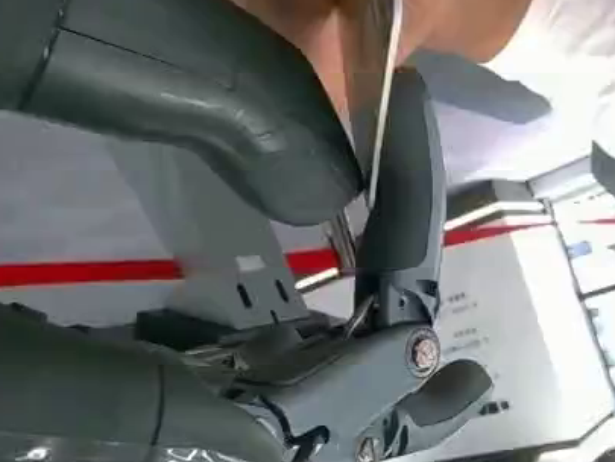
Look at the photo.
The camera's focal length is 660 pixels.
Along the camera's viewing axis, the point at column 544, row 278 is 608.5cm out.
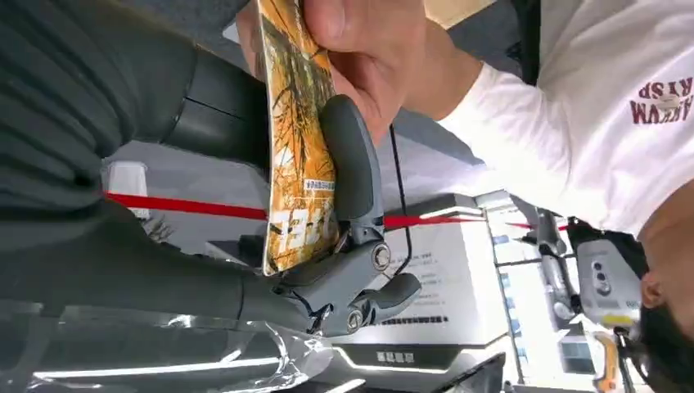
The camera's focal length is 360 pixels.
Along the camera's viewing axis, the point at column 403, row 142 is 335.6cm out.
